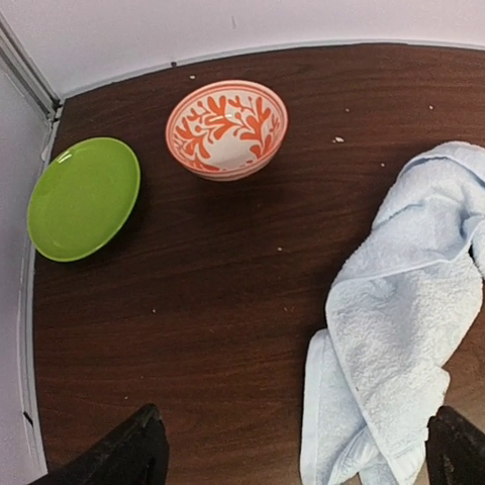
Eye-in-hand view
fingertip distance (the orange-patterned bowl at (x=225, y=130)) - 315 mm
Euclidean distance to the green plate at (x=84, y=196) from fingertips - 350 mm
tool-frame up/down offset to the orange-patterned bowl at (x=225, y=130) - 64 mm up
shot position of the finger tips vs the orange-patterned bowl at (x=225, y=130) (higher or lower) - lower
